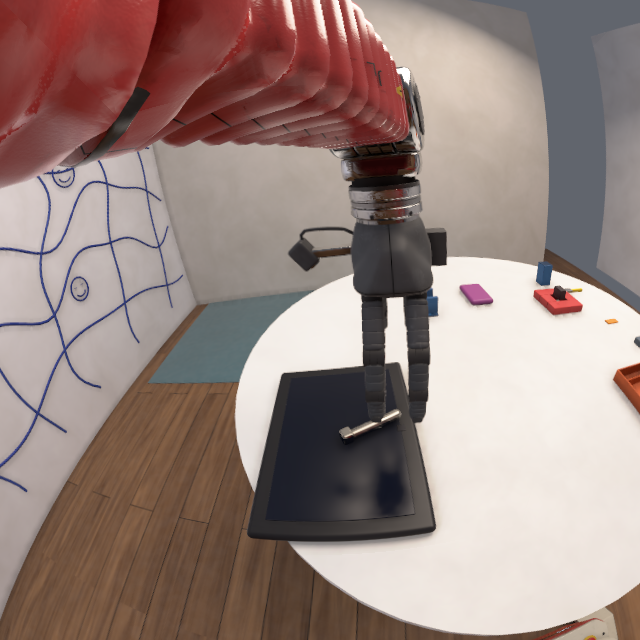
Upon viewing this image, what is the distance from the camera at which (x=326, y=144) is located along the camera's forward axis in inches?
5.93

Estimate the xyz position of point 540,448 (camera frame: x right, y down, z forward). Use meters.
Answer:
(0.266, 0.155, 0.269)

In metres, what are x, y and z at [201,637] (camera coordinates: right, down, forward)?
(-0.369, 0.990, 0.494)

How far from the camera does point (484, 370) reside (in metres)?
0.41

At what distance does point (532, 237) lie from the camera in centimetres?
216.2

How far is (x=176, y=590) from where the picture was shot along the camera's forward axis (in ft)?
2.10

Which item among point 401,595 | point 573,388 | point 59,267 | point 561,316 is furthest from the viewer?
point 59,267

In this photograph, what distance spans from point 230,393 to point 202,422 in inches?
9.44

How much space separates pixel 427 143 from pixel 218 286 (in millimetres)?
2176

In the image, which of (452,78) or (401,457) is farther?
(452,78)

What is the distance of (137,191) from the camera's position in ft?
6.17

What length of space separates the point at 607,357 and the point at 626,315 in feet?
0.73

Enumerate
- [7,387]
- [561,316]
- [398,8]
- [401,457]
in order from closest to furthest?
1. [401,457]
2. [561,316]
3. [7,387]
4. [398,8]

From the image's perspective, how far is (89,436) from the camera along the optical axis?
128.4cm

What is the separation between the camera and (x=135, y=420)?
143.6 centimetres

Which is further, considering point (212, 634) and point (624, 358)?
point (212, 634)

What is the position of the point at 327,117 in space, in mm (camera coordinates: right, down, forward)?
(2, -67, 84)

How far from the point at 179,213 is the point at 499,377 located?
2.65 metres

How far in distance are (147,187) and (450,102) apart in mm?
2495

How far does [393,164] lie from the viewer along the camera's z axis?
19.8cm

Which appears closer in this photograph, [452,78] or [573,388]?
[573,388]

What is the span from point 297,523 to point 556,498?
27.9cm

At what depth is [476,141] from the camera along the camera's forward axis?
6.033ft
